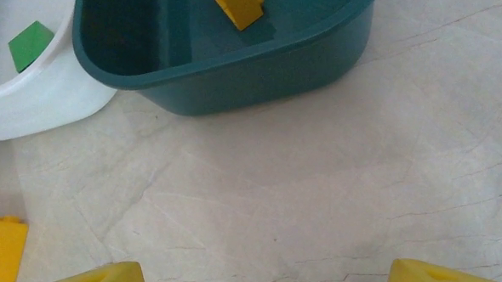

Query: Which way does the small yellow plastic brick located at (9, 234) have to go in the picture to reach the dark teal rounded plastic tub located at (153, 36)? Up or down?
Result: up
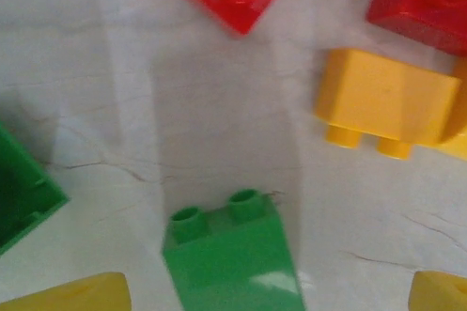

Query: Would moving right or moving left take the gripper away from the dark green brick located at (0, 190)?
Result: right
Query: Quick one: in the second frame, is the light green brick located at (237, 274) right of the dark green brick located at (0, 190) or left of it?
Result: right
